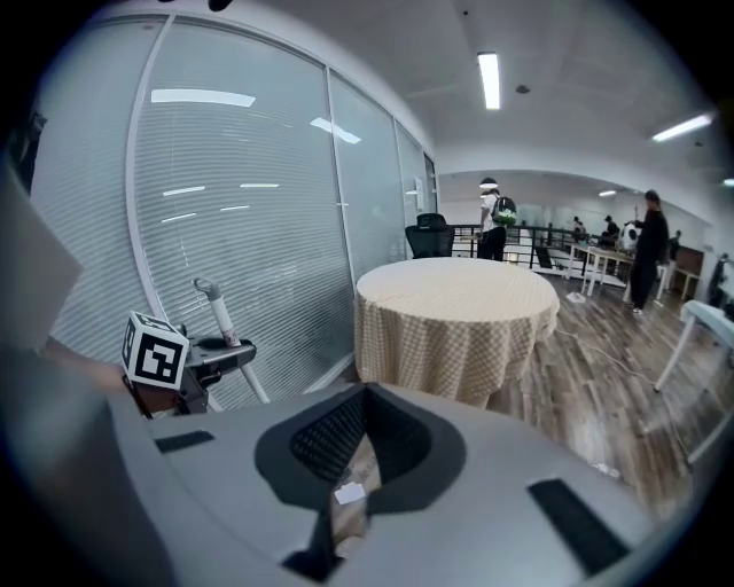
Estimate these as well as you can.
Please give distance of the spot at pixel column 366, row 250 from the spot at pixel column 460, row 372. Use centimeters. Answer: 114.0
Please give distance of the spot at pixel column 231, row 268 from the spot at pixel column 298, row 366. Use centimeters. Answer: 68.3
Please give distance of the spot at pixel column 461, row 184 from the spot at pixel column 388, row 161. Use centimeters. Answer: 318.0
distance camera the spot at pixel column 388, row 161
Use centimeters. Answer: 148.8
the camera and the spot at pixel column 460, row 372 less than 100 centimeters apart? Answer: Yes
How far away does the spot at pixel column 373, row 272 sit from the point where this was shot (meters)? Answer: 1.087
